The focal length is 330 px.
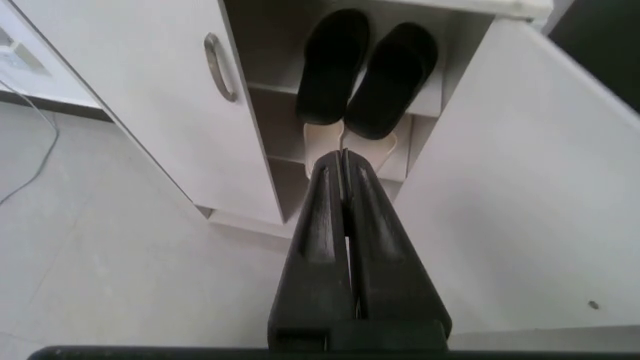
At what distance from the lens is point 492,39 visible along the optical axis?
0.32 m

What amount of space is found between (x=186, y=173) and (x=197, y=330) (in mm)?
521

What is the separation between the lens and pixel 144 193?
1152mm

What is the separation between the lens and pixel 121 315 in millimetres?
999

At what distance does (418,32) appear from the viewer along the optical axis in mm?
566

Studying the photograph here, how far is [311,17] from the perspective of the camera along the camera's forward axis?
62.5 cm

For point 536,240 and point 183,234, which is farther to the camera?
point 183,234

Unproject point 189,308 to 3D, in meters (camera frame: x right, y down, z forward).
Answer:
(-0.393, 0.401, 1.003)

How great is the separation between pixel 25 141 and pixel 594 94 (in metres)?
1.64

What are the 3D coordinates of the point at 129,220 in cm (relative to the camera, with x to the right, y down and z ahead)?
(-63.8, 14.8, 111.4)

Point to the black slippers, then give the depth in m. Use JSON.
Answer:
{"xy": [388, 83], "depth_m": 0.532}

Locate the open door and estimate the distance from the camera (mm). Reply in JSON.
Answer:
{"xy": [520, 200], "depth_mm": 367}

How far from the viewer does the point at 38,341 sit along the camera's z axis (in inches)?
38.02

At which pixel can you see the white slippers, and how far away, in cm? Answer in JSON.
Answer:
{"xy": [385, 150], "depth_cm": 75.4}

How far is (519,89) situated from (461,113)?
0.10 metres

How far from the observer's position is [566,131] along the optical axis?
0.944ft

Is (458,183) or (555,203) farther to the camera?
(458,183)

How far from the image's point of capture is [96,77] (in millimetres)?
482

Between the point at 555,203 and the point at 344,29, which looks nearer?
the point at 555,203

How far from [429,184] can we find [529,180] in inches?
7.94
